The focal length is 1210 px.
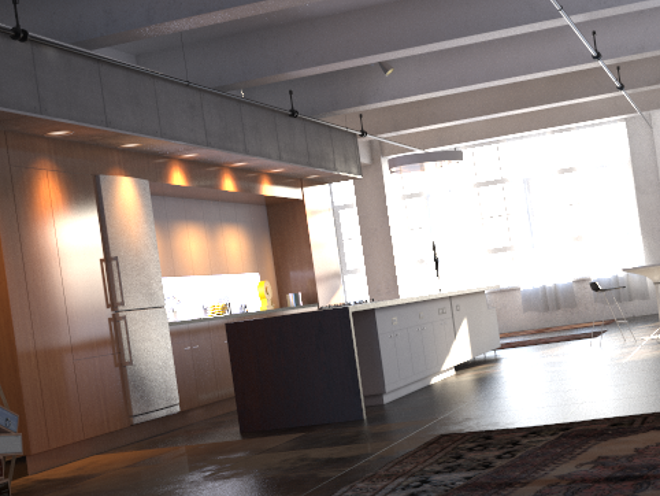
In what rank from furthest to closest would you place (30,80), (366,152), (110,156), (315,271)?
(366,152), (315,271), (110,156), (30,80)

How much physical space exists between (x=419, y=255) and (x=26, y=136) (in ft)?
48.7

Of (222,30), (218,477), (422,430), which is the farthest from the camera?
(222,30)

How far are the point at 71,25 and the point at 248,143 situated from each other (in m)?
3.27

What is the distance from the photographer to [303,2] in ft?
32.9

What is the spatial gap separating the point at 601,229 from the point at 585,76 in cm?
592

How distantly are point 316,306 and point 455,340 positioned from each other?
2.56 metres

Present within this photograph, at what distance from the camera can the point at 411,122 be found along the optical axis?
60.4 feet

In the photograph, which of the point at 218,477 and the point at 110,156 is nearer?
the point at 218,477

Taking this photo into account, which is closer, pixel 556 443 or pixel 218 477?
pixel 556 443

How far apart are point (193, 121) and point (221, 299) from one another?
361 cm

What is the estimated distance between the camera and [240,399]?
34.5ft

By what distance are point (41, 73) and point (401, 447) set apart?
4107mm

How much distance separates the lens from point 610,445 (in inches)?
251

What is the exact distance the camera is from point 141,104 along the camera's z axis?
11.0 metres

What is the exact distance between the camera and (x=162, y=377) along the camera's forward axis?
11.5 meters

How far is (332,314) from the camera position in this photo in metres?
10.2

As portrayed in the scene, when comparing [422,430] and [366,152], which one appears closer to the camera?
[422,430]

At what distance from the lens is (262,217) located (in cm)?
1617

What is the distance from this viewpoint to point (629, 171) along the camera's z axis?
75.2ft

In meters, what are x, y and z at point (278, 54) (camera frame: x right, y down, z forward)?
(-0.54, -2.03, 12.89)

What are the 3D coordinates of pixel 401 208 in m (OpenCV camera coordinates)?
(1.45, -0.78, 24.38)

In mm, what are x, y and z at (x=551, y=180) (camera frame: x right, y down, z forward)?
(4261, -1302, 23297)
